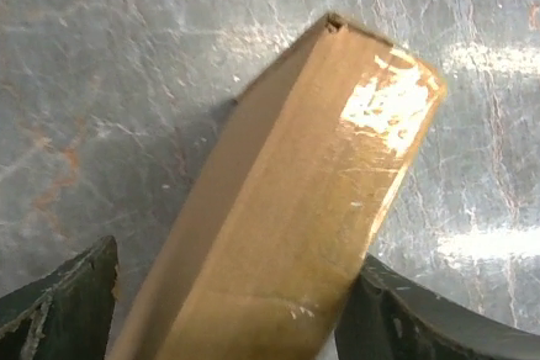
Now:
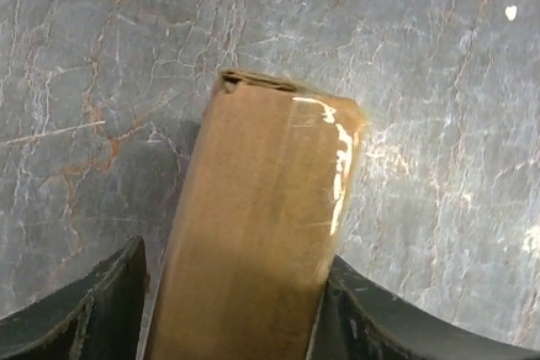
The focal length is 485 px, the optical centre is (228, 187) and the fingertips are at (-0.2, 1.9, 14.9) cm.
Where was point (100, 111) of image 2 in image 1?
[39, 130]
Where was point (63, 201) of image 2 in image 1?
[49, 231]
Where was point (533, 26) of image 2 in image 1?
out of view
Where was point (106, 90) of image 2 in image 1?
[34, 107]
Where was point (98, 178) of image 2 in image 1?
[71, 193]
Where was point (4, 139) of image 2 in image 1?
out of view
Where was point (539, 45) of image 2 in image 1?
out of view
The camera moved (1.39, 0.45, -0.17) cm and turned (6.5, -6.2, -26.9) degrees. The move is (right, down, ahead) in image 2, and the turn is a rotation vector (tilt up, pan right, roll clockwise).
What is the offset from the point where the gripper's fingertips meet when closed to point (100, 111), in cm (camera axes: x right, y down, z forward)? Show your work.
In image 1: (39, 130)
Lens distortion: small
With the camera's turn undone = (39, 130) rotated by (-6.5, 6.2, 26.9) degrees = (129, 121)
Disparity in x = 129 - 100 = 29 px
Pixels from centre = 129 - 228 = -99 px
Depth = (focal length * move right - pixels from centre * move ahead) / disparity = (485 * 1.39 - (-99) * (-0.17)) / 29 = (674.15 - 16.83) / 29 = 657.32 / 29 = 22.7 cm
Right of the camera = (x - centre x) * depth / focal length = (100 - 228) * 22.7 / 485 = -6.0 cm
Down from the camera = (y - centre y) * depth / focal length = (111 - 187) * 22.7 / 485 = -3.6 cm
From the fingertips = (right, down, depth) - fingertips = (-6.0, -3.6, 22.7) - (-0.2, 1.9, 14.9) = (-5.8, -5.5, 7.8) cm
Would the fingertips close on that exact spot? no
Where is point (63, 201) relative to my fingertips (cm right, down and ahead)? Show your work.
In image 1: (49, 231)
Lens distortion: small
With the camera's turn undone = (49, 231) rotated by (-6.5, 6.2, 26.9) degrees = (91, 211)
Disparity in x = 91 - 63 = 28 px
Pixels from centre = 91 - 228 = -137 px
Depth = (focal length * move right - pixels from centre * move ahead) / disparity = (485 * 1.39 - (-137) * (-0.17)) / 28 = (674.15 - 23.29) / 28 = 650.86 / 28 = 23.2 cm
Right of the camera = (x - centre x) * depth / focal length = (63 - 228) * 23.2 / 485 = -7.9 cm
Down from the camera = (y - centre y) * depth / focal length = (201 - 187) * 23.2 / 485 = 0.7 cm
From the fingertips = (right, down, depth) - fingertips = (-7.9, 0.7, 23.2) - (-0.2, 1.9, 14.9) = (-7.7, -1.2, 8.3) cm
Would the fingertips close on that exact spot? no
